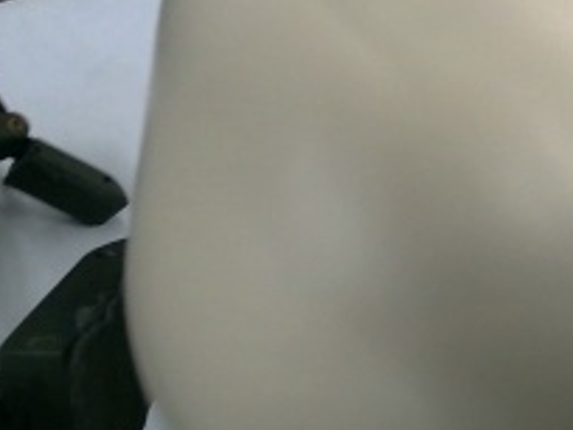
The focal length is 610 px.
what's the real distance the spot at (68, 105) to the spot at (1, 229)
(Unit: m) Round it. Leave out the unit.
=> 0.07
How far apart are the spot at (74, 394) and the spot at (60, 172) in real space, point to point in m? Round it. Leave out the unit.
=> 0.17
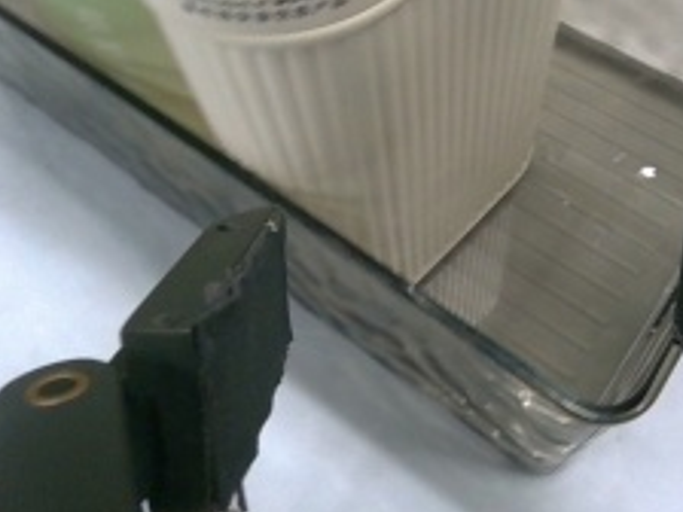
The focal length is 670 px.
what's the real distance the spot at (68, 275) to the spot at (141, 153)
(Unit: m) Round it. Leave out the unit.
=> 0.06
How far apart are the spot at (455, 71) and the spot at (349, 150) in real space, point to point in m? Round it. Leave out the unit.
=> 0.03
